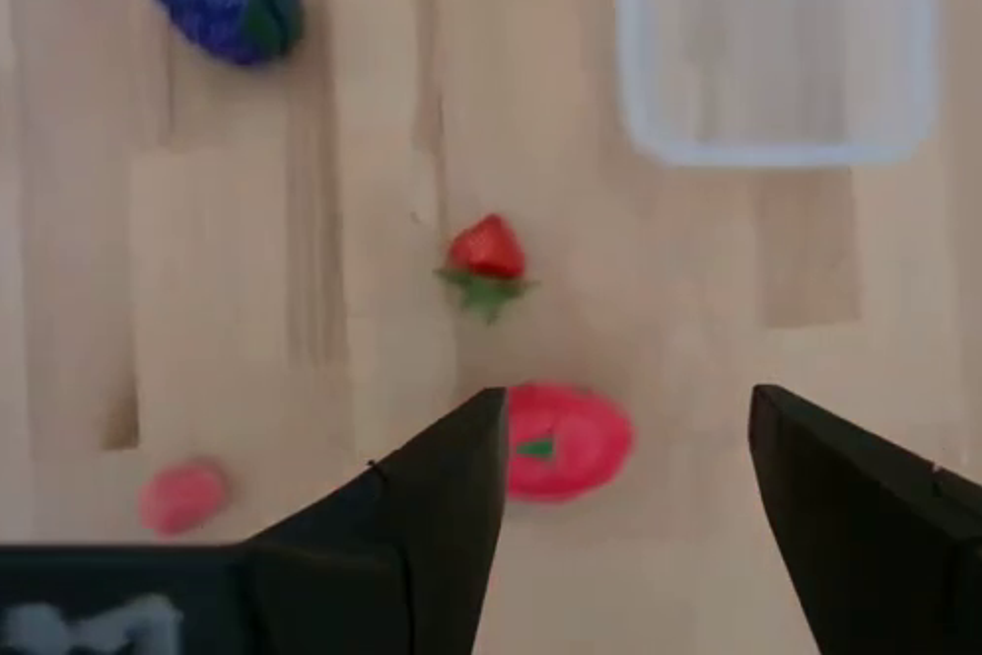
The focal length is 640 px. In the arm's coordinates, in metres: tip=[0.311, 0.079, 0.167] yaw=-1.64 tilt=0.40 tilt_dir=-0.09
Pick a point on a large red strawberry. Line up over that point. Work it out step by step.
Large red strawberry: at (568, 436)
Where the gripper would land: (586, 360)
Offset right in the image: about -0.008 m
Offset up in the image: about -0.027 m
Image right, in the arm's axes = (cos(yaw), sin(yaw)) = (cos(-1.64), sin(-1.64)) = (-0.069, -0.998)
Image up, in the arm's axes = (-sin(yaw), cos(yaw)) = (0.998, -0.069)
Move = offset right * image right + offset up * image up = -0.008 * (-0.069, -0.998) + (-0.027) * (0.998, -0.069) = (-0.026, 0.010) m
New position = tip + move = (0.311, 0.079) + (-0.026, 0.010) = (0.285, 0.089) m
Distance to move = sqrt((-0.026)^2 + 0.010^2) = 0.028 m
Lined up before moving (within 0.02 m)? 0.028 >= 0.02, so no
